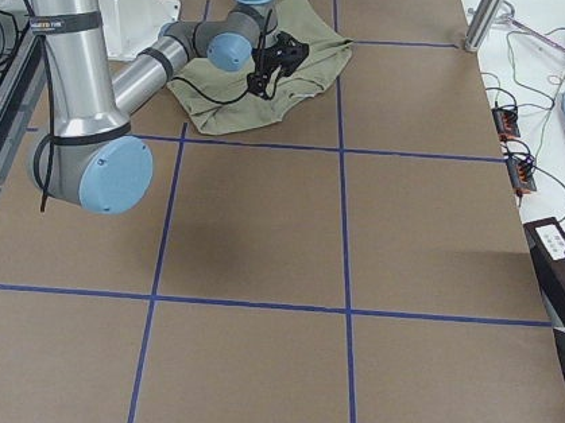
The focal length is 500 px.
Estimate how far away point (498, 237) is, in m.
1.10
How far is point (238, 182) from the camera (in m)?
1.18
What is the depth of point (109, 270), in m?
1.05
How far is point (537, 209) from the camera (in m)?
1.26
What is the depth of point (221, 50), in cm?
93.1
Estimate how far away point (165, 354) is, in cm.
95.8
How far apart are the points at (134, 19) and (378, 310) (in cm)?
97.8
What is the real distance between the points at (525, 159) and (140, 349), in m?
1.04
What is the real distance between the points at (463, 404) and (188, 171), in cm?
73.9
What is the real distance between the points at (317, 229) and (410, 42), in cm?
68.8
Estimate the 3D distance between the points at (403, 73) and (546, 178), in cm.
46.2
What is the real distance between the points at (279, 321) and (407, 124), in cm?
61.5
